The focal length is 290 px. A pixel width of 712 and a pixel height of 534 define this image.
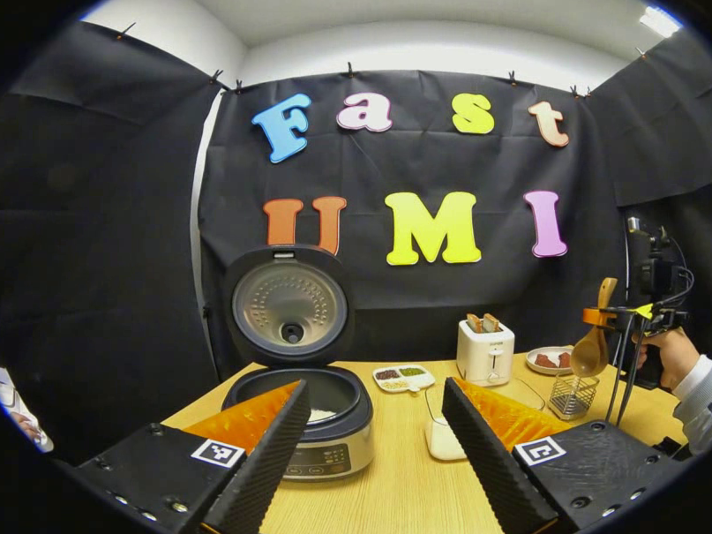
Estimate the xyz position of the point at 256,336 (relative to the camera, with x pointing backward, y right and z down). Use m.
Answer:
(-0.471, -0.181, 0.141)

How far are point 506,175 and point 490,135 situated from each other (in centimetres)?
20.1

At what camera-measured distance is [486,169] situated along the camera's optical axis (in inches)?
35.65

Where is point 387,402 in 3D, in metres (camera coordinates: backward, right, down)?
(-0.589, 0.067, 0.360)

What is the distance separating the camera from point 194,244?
3.211ft

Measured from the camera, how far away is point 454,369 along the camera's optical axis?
747mm

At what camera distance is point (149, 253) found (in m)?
0.77

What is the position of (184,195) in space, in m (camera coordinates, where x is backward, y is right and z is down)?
(-0.896, -0.657, -0.300)

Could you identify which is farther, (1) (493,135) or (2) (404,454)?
(1) (493,135)

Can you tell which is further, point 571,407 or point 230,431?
point 571,407

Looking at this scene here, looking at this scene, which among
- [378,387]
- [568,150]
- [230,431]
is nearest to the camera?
[230,431]

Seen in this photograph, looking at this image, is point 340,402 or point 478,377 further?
point 478,377

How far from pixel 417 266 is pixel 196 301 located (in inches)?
32.96

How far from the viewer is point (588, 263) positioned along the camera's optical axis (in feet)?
2.52

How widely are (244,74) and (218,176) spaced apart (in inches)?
27.81

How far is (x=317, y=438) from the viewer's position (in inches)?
10.90

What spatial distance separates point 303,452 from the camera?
27.1cm

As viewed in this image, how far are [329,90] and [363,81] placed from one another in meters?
0.15

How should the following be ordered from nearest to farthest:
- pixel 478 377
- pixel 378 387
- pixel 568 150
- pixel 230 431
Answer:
pixel 230 431 → pixel 478 377 → pixel 378 387 → pixel 568 150

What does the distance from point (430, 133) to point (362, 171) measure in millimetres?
310

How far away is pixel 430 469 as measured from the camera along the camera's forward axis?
32.3 centimetres

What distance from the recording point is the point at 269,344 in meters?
0.48

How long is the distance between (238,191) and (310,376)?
85.1cm
